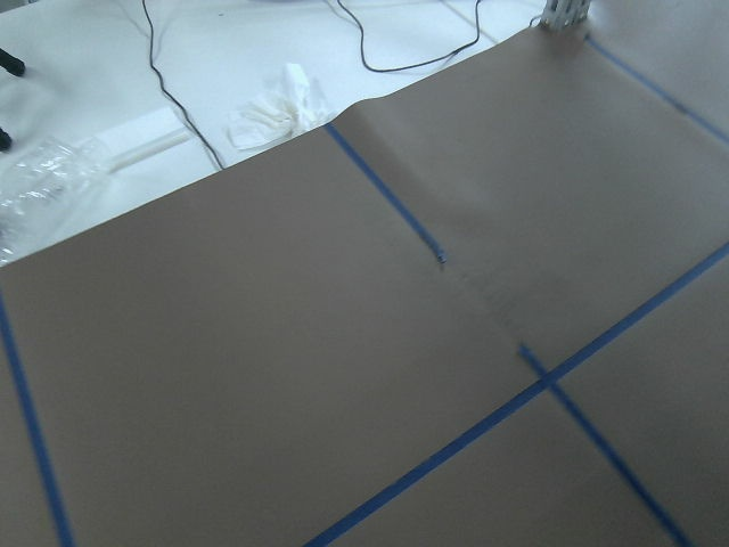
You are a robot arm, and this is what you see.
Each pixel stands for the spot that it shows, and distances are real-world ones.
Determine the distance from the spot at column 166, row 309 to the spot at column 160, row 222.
approximately 109 millimetres
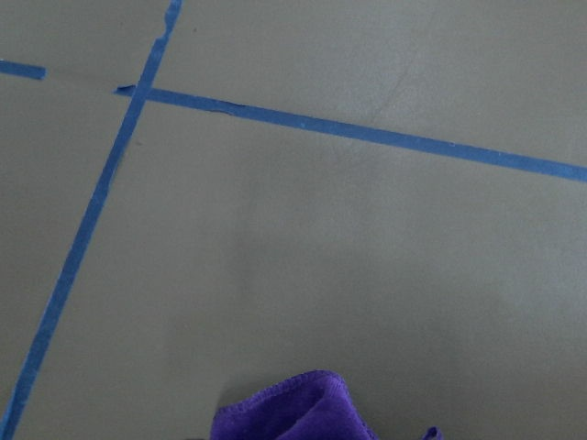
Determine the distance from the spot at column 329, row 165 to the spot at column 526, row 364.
approximately 160 millimetres
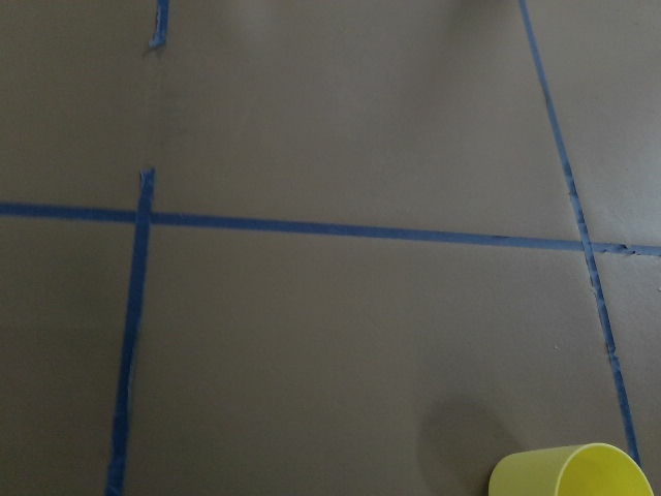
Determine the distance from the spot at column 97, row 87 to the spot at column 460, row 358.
approximately 347 millimetres
